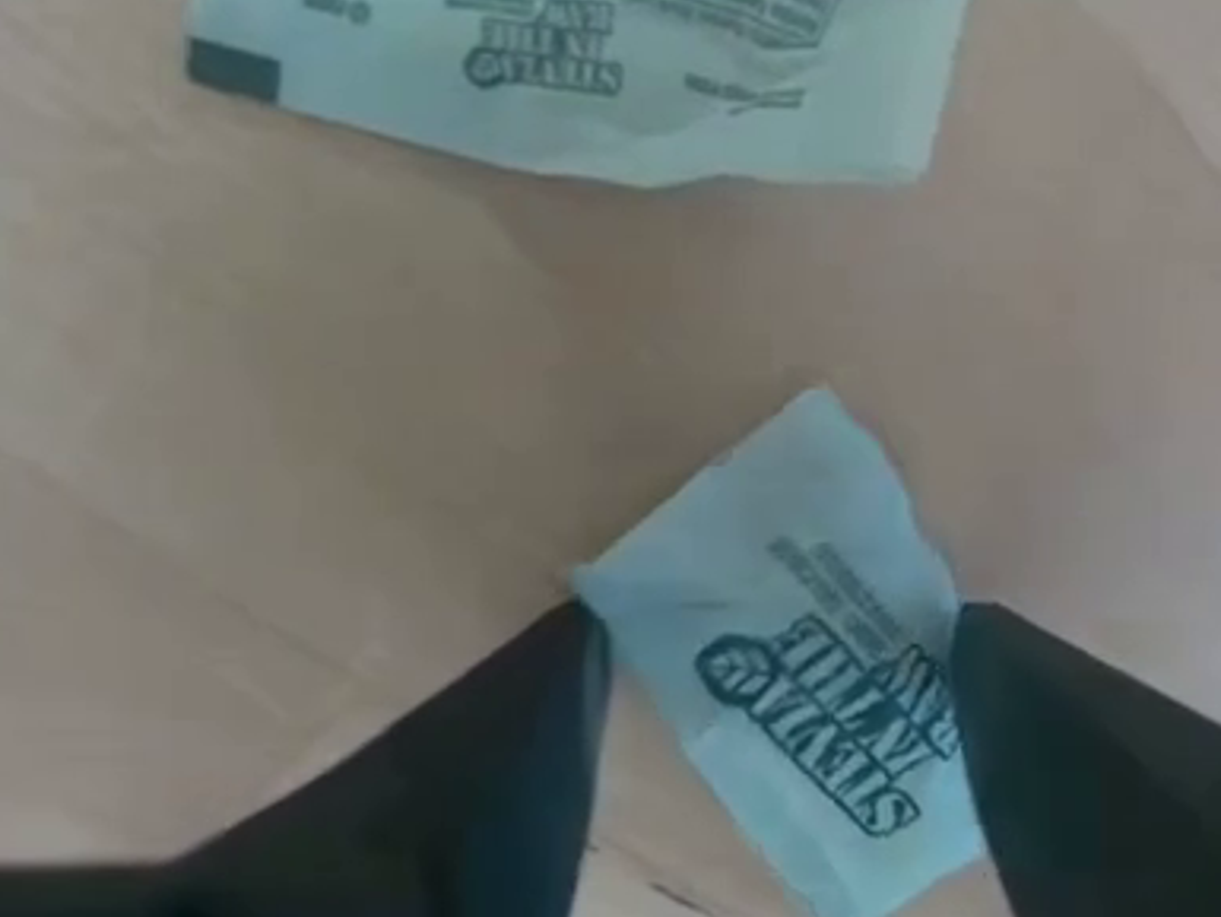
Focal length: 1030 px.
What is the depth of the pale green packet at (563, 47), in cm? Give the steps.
Actual size ≈ 5.8 cm
Edges: (191, 47), (953, 47)
Apparent size = 953 − 191 = 762 px
Distance = focal length × actual size / apparent size = 1030 × 5.8 / 762 = 7.8 cm
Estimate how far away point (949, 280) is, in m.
0.088
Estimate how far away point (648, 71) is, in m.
0.079
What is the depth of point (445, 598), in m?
0.094
